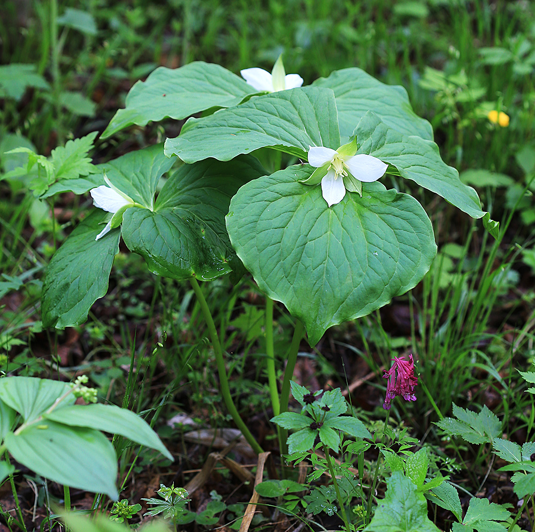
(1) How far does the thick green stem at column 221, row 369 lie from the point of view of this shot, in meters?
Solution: About 0.622 m
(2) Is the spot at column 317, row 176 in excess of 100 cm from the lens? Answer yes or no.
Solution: No
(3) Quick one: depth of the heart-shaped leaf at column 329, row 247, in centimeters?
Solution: About 52.2 cm
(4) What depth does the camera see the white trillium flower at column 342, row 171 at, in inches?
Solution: About 21.4 in
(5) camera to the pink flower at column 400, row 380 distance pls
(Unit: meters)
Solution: About 0.535 m
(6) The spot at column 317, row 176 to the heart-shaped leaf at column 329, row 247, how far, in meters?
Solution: About 0.058 m
